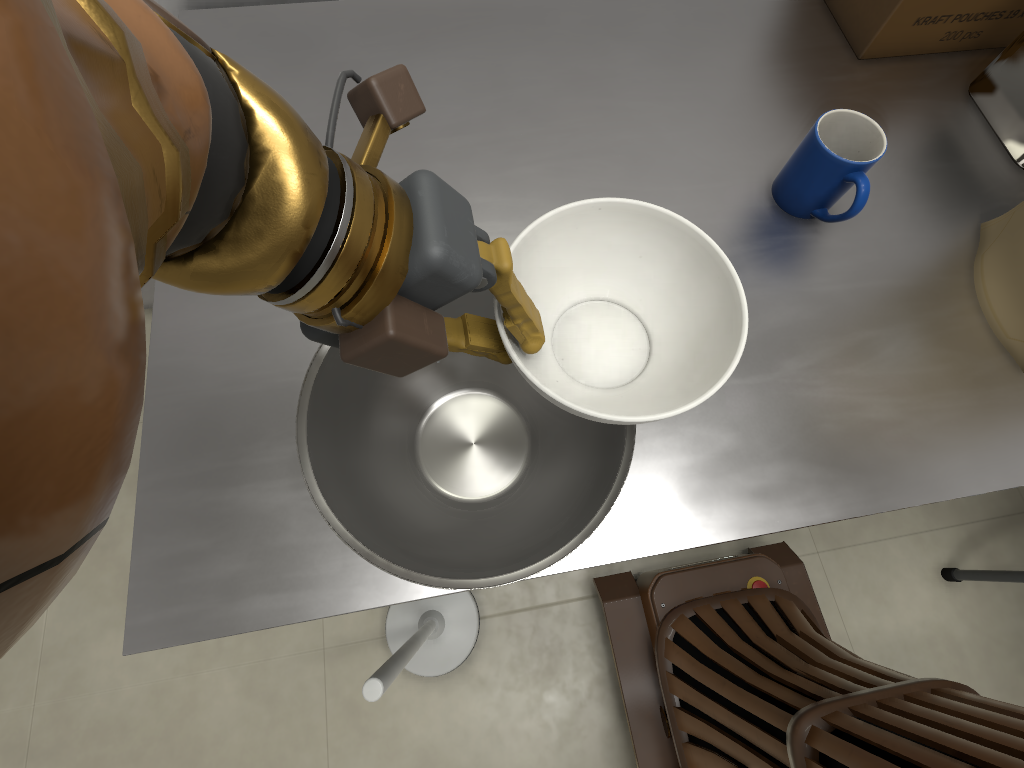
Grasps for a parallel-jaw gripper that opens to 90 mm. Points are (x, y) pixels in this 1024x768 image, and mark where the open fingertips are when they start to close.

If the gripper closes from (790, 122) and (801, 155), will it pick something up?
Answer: No

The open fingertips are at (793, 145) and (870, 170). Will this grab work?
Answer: Yes

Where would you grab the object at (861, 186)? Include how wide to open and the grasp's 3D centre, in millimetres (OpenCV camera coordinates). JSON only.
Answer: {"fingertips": [[793, 143], [869, 174]], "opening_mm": 90, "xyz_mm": [367, -259, 556]}

